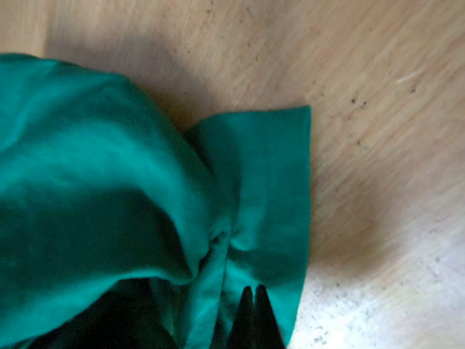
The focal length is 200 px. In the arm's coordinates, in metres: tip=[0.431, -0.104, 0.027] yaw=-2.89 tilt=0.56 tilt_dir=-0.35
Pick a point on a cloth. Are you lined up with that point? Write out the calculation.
Cloth: at (71, 139)
Spot straight below the gripper: (258, 275)
Gap right in the picture ≈ -0.055 m
Gap up in the picture ≈ 0.066 m
Picture right, in the arm's axes = (cos(yaw), sin(yaw)) = (cos(-2.89), sin(-2.89)) = (-0.969, -0.249)
Picture up, in the arm's axes = (-sin(yaw), cos(yaw)) = (0.249, -0.969)
Move = gap right * picture right + gap up * picture up = -0.055 * (-0.969, -0.249) + 0.066 * (0.249, -0.969) = (0.070, -0.050) m
New position = tip + move = (0.431, -0.104) + (0.070, -0.050) = (0.501, -0.154) m
Distance to move = sqrt(0.070^2 + (-0.050)^2) = 0.086 m
Lined up (within 0.02 m)? 0.086 >= 0.02, so no
